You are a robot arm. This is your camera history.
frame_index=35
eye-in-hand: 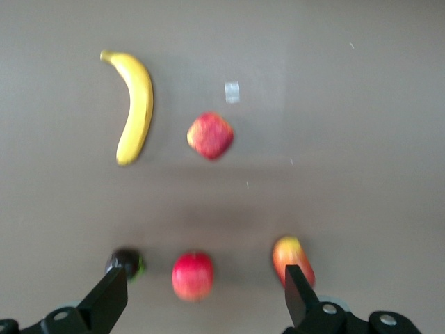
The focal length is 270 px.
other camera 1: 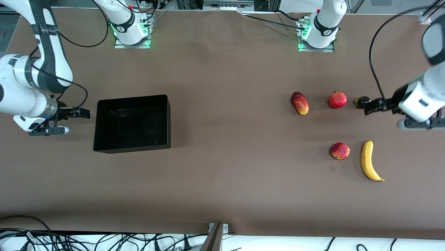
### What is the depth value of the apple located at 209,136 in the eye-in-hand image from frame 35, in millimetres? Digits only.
426

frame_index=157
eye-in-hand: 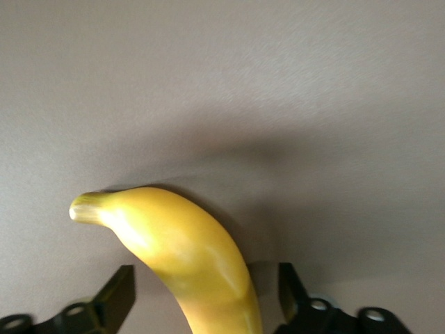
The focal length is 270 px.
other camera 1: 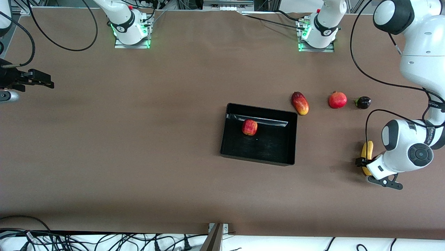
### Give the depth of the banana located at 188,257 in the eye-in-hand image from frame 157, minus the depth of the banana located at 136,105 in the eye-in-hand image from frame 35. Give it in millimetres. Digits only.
-311

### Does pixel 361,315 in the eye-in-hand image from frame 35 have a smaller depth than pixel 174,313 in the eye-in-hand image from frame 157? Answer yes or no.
no

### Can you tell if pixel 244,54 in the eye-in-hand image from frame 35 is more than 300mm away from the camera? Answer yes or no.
yes

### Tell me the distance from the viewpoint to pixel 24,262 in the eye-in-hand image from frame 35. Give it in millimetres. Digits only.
528

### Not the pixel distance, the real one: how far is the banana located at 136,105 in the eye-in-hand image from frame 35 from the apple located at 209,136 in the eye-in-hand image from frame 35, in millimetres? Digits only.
132

